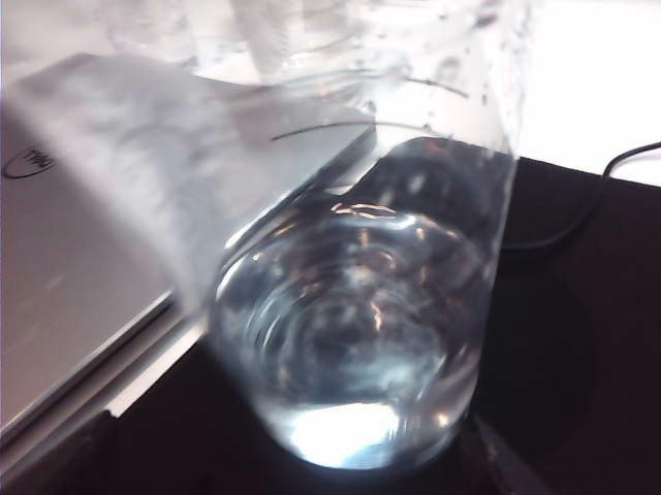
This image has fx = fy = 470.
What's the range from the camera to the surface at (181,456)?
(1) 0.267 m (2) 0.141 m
2
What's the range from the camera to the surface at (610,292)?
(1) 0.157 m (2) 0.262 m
1
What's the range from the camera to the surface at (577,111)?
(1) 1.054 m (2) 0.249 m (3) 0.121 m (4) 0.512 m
2
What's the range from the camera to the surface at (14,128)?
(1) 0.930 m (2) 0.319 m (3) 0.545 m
2
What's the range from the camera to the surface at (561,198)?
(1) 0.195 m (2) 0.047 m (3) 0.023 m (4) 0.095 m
1
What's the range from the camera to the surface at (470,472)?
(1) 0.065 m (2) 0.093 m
2
